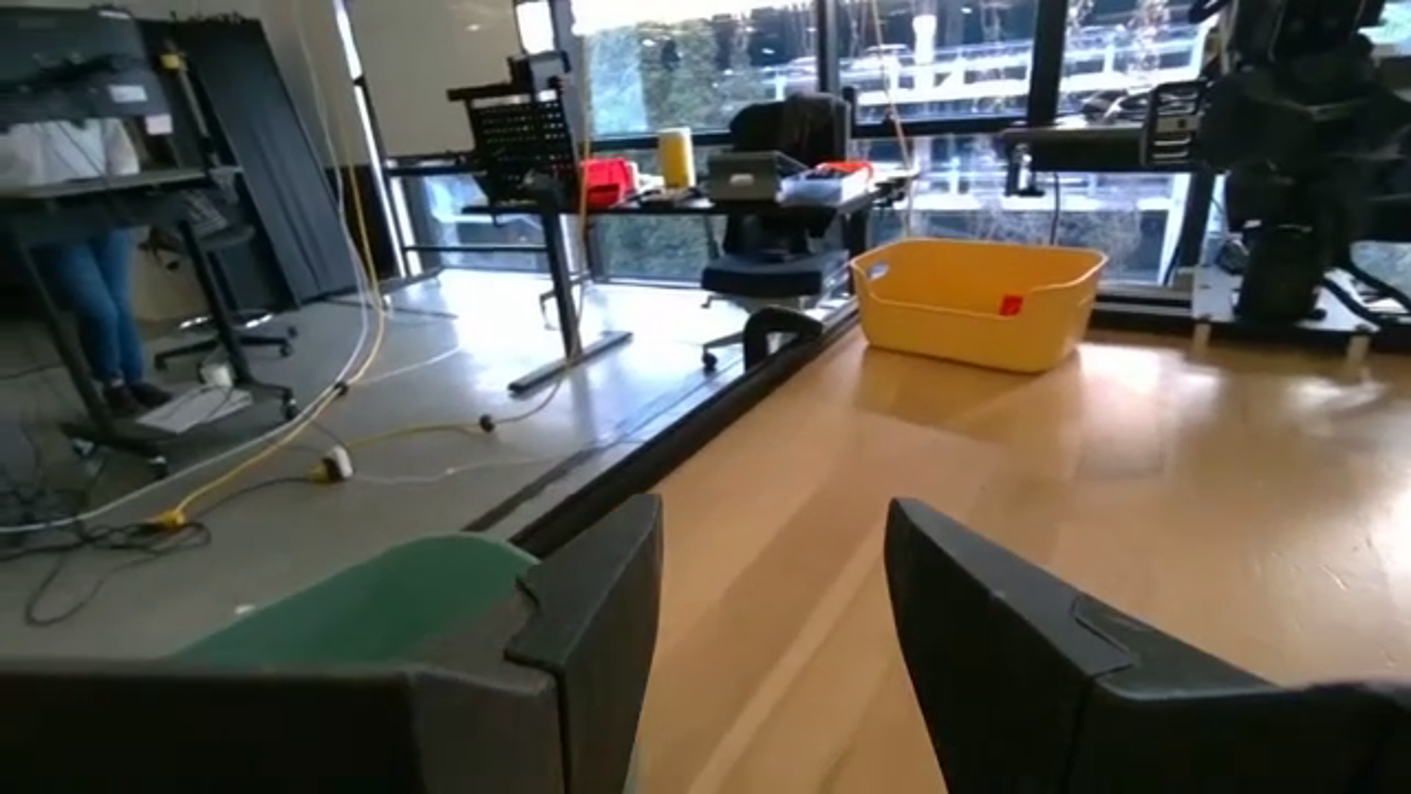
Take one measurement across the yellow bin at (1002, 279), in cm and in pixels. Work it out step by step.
True size ≈ 19.5 cm
Edges: (858, 296), (1089, 313)
Size in pixels = √((1089 - 858)² + (313 - 296)²) = 232 px
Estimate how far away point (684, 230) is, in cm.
376.1
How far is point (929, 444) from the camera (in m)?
0.510
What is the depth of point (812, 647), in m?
0.335
